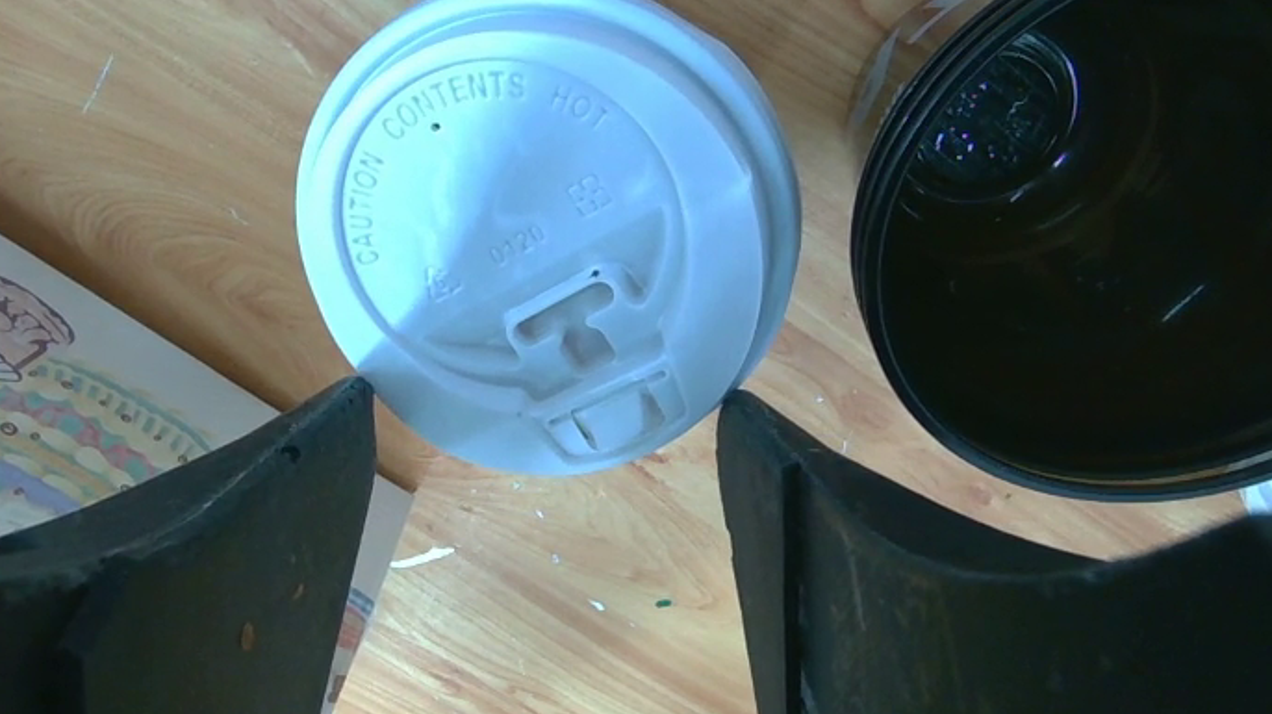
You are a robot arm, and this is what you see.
the white lid width estimate	8.4cm
depth of the white lid	12.9cm
range to the open black cup	18.1cm
